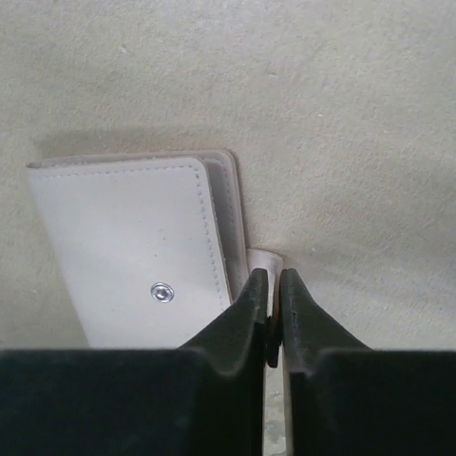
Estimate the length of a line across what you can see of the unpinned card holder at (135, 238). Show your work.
True span ≈ 7.7 cm
Edges: (56, 256), (244, 243)
Apparent span = √((244 - 56)² + (256 - 243)²) = 188 px
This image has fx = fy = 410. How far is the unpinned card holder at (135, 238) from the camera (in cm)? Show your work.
Depth = focal length × true span / apparent span = 410 × 7.7 / 188 = 16.8 cm
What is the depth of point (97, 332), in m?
0.18
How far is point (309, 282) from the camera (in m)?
0.17
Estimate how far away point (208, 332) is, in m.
0.09
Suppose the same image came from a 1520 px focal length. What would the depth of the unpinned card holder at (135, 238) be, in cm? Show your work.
Depth = focal length × true span / apparent span = 1520 × 7.7 / 188 = 62.3 cm
